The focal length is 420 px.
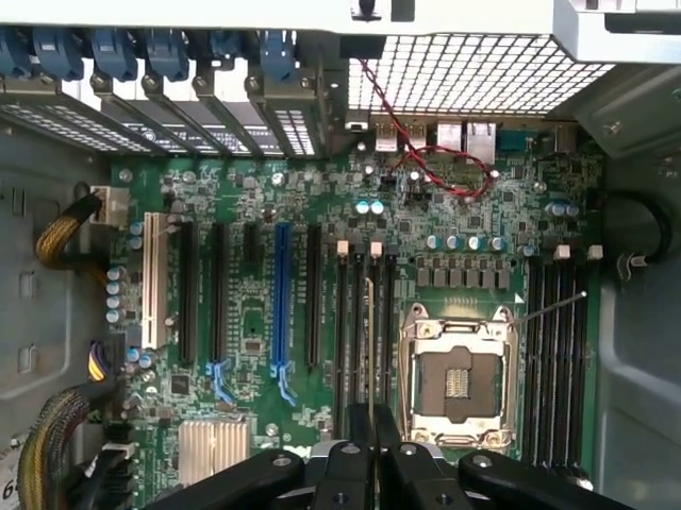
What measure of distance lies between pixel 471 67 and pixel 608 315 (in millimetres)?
191

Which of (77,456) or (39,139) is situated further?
(77,456)

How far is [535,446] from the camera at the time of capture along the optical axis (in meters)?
0.273

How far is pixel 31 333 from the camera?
0.218 metres

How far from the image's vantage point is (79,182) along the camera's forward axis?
25.4 cm

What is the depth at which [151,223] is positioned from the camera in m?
0.261

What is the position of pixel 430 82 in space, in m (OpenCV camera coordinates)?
(0.042, -0.083, 0.194)

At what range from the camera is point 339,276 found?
0.272 meters

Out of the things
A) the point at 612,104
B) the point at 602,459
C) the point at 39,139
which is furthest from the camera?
the point at 602,459

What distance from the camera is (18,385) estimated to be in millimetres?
212

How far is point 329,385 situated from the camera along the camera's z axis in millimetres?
276

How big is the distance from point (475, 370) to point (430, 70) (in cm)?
18.6

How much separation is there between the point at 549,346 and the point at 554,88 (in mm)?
159

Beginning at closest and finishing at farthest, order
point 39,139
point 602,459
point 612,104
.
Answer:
point 612,104 → point 39,139 → point 602,459

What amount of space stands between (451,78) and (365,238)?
11.5 centimetres

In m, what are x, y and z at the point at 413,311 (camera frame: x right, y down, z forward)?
(0.048, 0.034, 0.274)

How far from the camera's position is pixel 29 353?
0.714ft

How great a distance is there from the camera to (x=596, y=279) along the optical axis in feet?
0.896

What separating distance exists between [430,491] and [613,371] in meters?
0.235

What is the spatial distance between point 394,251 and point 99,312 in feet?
0.647

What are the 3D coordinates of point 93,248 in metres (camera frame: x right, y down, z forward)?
(-0.157, -0.008, 0.265)

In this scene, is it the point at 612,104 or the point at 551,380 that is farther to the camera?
the point at 551,380
